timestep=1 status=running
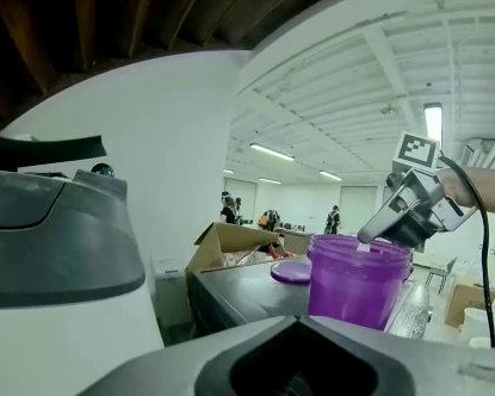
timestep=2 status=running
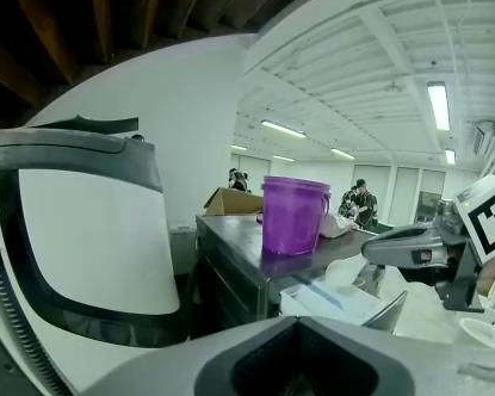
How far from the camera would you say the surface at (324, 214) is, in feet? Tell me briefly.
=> I'd estimate 1.3 feet.
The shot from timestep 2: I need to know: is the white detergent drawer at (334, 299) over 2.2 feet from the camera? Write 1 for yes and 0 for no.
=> 0
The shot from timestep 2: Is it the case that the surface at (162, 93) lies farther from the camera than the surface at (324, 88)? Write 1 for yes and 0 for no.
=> 0
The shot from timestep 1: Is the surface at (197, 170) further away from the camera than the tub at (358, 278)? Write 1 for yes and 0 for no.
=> 1
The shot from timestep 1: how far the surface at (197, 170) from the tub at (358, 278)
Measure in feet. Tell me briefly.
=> Looks like 4.8 feet.
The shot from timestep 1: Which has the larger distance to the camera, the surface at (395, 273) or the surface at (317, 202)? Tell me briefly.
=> Probably the surface at (317, 202).
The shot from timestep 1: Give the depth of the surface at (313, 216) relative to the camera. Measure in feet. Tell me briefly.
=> 14.8 feet or so.
